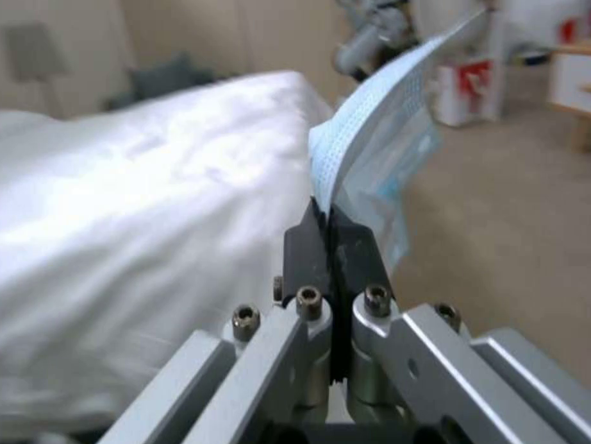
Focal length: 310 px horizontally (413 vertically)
Question: What depth would a depth sensor at the camera report for the spot at pixel 212,232 (m)?
Answer: 0.389m

Question: From this vantage point, how far off is the spot at pixel 179,210 (m)?
Answer: 0.413m

Question: Distance between the spot at pixel 266,258 and the spot at pixel 275,197 please
In m, please.
Answer: 0.072m

